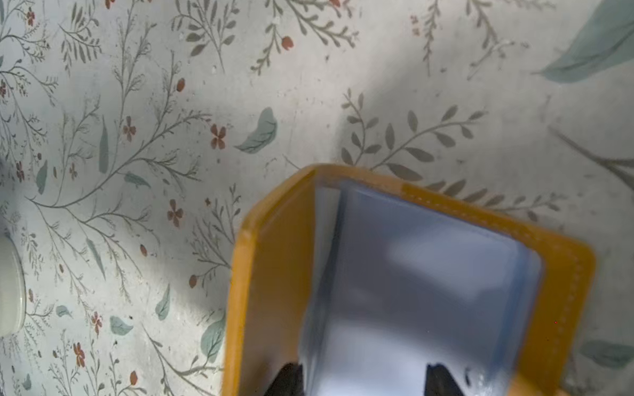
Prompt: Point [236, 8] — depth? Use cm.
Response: approximately 16.4 cm

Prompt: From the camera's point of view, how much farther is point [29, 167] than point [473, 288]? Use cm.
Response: approximately 23.8 cm

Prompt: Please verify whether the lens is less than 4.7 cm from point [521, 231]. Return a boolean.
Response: false

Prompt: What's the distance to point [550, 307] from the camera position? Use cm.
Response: approximately 9.4 cm

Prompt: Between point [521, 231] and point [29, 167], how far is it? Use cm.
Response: approximately 39.1 cm

